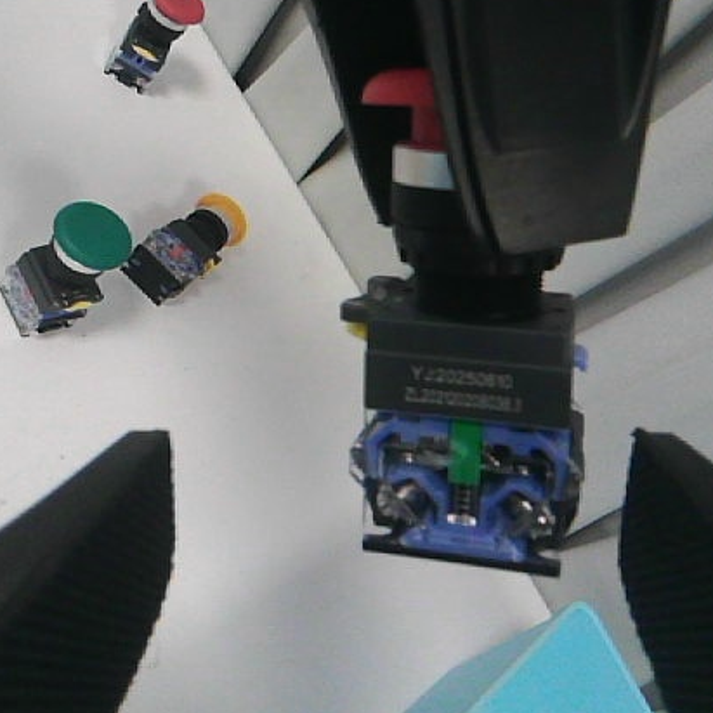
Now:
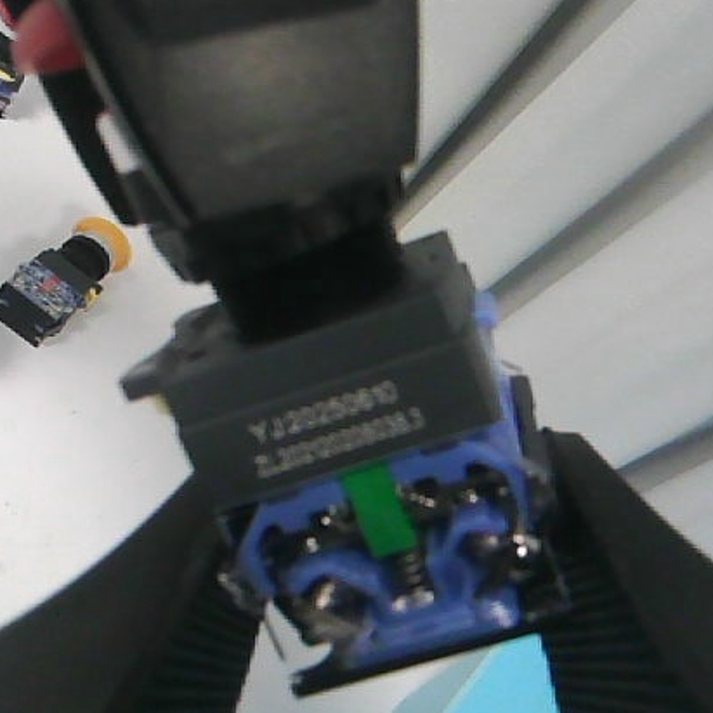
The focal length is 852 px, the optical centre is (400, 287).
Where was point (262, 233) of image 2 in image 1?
moved
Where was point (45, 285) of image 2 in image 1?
[174, 251]
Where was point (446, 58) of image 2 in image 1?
hidden
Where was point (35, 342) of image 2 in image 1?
[158, 301]
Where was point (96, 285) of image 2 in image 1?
[215, 256]
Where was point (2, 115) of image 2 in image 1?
[140, 91]
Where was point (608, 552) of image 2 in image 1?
on the gripper
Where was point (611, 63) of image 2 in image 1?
out of view
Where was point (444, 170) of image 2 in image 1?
hidden
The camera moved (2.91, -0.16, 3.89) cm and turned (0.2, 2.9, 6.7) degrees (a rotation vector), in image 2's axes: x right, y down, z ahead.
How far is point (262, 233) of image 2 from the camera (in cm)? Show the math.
Match in image 1: it moved, so can't triangulate
Estimated depth ~ 8.3 cm
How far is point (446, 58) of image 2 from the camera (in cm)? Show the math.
Match in image 1: hidden, so can't triangulate
Estimated depth ~ 46.9 cm
